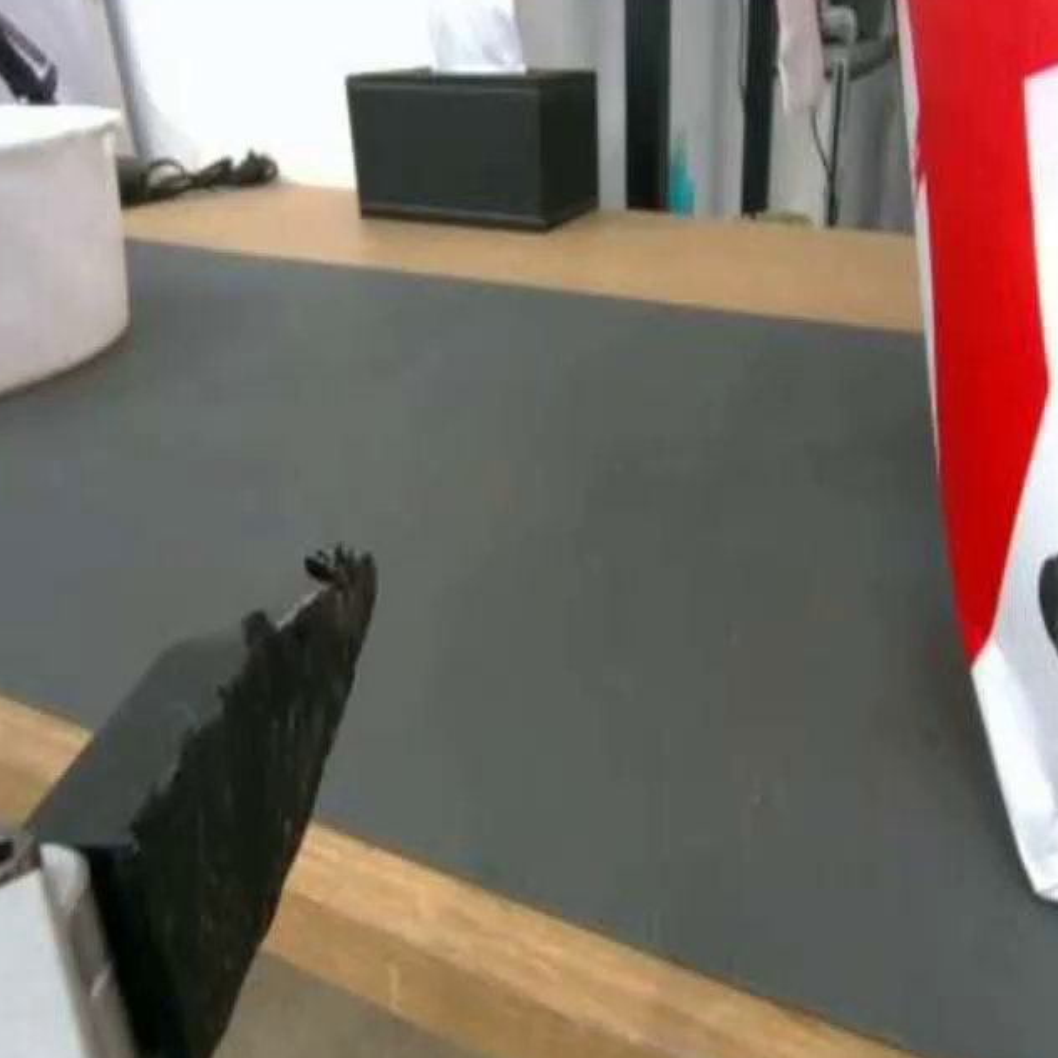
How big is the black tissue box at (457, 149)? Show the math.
Real size ≈ 22.9 cm
Edge pixels: (354, 149), (596, 149)
Size in pixels = 596 − 354 = 242 px
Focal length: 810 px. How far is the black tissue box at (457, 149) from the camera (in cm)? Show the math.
Distance from the camera = focal length × real size / size in pixels = 810 × 22.9 / 242 = 76.6 cm
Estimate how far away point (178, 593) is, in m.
0.303
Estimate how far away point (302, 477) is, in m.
0.370
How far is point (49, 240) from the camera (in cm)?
41.8
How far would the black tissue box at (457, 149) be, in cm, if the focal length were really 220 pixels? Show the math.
Distance from the camera = focal length × real size / size in pixels = 220 × 22.9 / 242 = 20.8 cm
